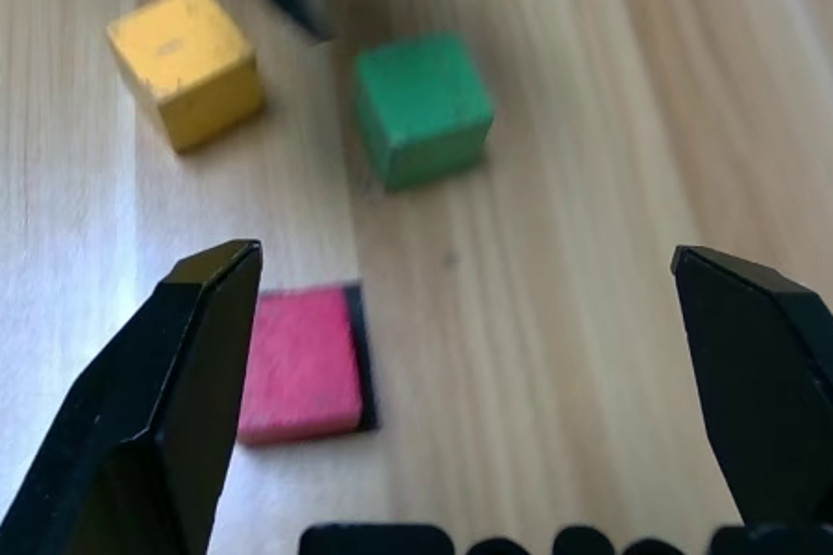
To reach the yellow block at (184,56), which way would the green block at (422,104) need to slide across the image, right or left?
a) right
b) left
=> b
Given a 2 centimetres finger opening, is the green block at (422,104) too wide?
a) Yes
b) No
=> a
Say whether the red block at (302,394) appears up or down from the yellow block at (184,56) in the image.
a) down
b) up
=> a
